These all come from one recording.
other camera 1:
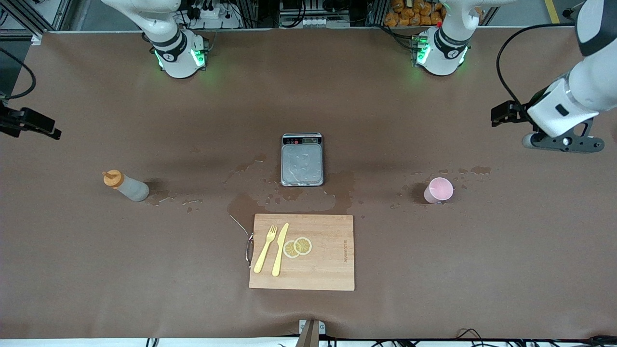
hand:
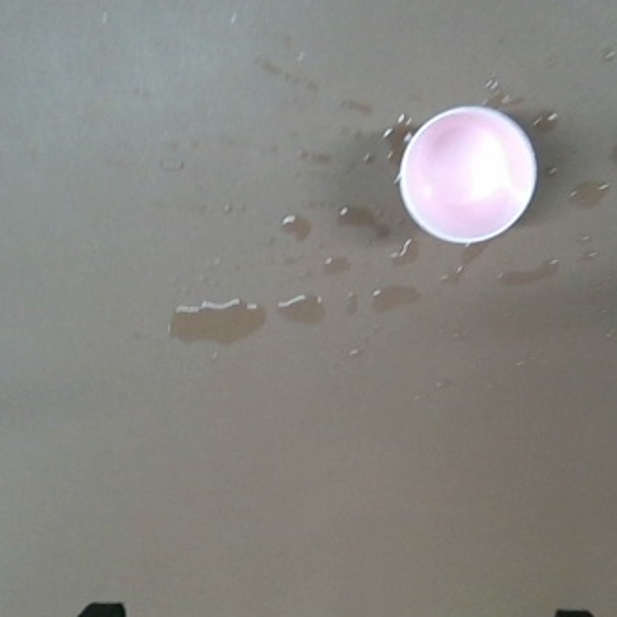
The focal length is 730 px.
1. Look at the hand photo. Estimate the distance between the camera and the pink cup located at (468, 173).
It's roughly 17.3 inches from the lens.
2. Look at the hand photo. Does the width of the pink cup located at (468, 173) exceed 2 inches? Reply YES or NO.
YES.
